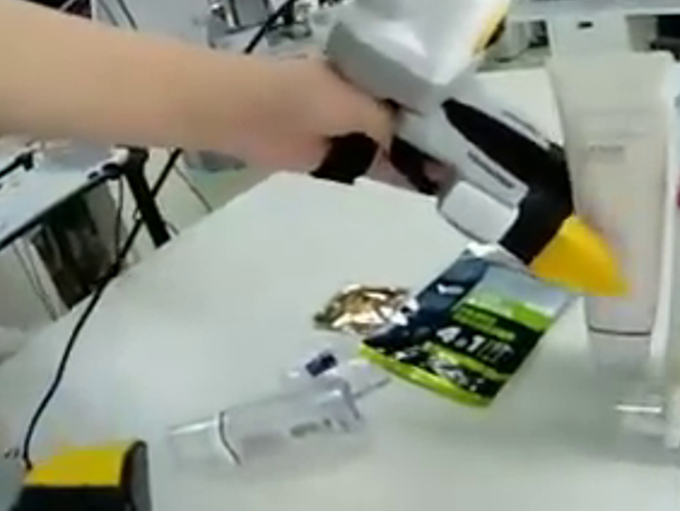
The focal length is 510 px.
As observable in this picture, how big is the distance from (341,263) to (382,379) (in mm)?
178

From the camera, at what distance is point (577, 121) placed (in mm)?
205

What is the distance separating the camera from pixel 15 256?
1.59 metres

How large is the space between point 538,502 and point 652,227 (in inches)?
5.82

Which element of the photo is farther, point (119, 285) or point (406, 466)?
point (119, 285)

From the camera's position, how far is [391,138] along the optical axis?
0.23 meters

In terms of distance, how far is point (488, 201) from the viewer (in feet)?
0.71

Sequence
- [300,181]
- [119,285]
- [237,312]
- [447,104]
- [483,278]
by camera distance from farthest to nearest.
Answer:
[300,181] > [119,285] > [237,312] > [483,278] > [447,104]

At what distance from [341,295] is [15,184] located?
69.0cm

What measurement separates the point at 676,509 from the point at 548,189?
0.17 meters

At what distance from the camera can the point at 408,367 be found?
331 mm

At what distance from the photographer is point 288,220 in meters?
0.63

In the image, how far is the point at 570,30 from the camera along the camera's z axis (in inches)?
79.99

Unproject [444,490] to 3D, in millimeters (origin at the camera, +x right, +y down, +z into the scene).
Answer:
(51, 124, 240)

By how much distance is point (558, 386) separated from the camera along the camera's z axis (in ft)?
0.90

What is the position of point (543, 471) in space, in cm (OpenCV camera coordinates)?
(10.1, 11.4, 22.9)

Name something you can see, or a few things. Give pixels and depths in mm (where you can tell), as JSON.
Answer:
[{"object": "small clear bottle", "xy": [276, 420]}, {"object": "tube", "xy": [618, 208], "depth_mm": 214}, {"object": "green sachet", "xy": [466, 331], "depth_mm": 342}, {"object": "gold packet", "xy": [365, 302], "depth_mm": 418}]

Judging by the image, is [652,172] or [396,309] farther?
[396,309]
